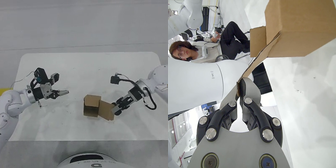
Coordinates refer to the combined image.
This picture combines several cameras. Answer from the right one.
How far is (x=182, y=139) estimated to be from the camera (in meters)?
3.17

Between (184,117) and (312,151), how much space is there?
5427mm

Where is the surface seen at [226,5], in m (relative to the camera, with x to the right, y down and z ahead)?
(-0.648, -2.062, 1.747)

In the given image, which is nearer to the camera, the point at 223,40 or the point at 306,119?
the point at 306,119

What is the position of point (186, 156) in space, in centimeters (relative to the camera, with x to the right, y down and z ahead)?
(-283.6, 320.6, 283.9)

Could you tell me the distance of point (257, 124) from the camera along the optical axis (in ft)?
0.23

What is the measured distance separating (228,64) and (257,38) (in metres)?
0.25

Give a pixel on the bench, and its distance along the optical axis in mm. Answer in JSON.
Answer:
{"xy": [312, 98], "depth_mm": 205}

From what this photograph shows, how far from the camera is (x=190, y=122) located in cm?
385.3

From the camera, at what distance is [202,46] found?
86.4 centimetres

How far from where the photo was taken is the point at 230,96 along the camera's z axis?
9.6 centimetres

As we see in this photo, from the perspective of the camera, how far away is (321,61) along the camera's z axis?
0.571 feet

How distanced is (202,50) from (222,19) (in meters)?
2.05

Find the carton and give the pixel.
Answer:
[300, 28]

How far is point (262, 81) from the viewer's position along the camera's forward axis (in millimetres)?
820

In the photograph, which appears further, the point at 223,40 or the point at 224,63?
the point at 223,40

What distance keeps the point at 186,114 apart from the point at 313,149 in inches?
212.46

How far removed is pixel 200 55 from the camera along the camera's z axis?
864 millimetres

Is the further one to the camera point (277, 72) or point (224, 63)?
point (224, 63)
